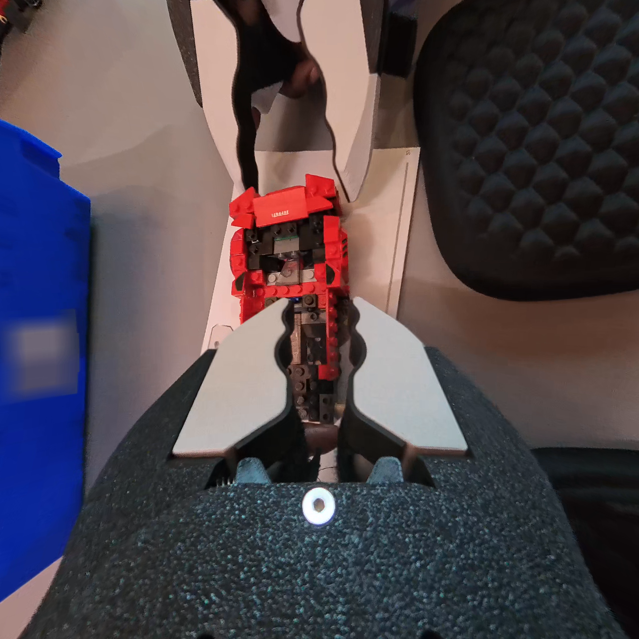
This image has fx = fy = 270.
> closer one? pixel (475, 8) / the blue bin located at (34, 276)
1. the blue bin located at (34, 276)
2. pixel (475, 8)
2
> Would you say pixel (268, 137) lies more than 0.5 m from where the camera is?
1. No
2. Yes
1
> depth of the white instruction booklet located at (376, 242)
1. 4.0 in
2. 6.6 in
2
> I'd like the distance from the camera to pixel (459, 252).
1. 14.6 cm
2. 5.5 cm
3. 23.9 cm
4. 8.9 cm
1
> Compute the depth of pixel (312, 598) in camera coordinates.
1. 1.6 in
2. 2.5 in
1
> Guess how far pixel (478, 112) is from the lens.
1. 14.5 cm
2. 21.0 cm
1
